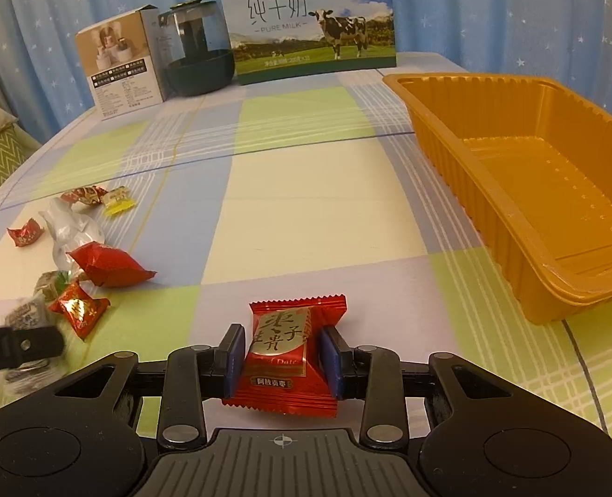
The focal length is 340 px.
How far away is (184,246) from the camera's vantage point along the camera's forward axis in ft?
0.804

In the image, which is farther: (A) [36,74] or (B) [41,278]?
(A) [36,74]

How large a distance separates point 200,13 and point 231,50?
0.087 m

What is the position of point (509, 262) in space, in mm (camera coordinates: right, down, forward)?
(113, 7, 170)

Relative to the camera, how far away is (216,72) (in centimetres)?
51.1

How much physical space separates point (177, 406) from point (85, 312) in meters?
0.171

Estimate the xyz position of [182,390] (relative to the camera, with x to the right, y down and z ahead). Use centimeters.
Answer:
(-2.7, 3.2, 7.1)

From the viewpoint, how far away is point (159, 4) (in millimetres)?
683

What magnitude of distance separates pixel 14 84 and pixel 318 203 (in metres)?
1.466

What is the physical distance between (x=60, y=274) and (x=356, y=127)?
1.019 ft

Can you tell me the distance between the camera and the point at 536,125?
304 mm

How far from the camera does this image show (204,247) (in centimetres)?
24.1

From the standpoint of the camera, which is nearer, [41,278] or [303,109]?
[41,278]

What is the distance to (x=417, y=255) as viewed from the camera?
0.699 ft

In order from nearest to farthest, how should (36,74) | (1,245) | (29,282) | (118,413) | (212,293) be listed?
(118,413) < (212,293) < (29,282) < (1,245) < (36,74)

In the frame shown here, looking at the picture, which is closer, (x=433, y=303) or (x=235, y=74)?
(x=433, y=303)

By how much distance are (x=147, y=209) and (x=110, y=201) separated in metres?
0.042

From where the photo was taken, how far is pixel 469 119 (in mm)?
303

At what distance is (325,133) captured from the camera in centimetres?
35.0

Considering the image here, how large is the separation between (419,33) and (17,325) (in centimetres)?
82.2

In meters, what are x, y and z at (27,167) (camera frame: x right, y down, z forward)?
(-0.466, -0.139, 0.440)

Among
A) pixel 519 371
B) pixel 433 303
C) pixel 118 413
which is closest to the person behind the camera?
pixel 118 413

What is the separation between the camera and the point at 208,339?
184 millimetres
